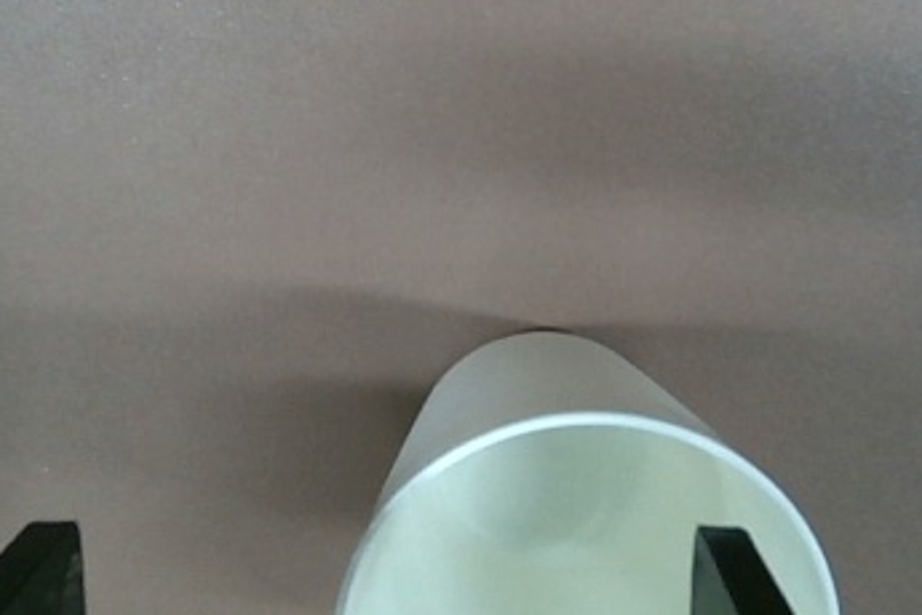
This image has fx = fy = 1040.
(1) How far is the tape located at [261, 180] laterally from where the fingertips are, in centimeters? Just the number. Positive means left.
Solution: Not visible.
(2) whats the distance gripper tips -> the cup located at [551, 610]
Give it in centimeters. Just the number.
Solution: 7.3
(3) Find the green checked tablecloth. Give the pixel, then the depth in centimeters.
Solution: Not in the image.
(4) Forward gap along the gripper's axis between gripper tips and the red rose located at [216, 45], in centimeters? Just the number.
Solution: Not in this picture.
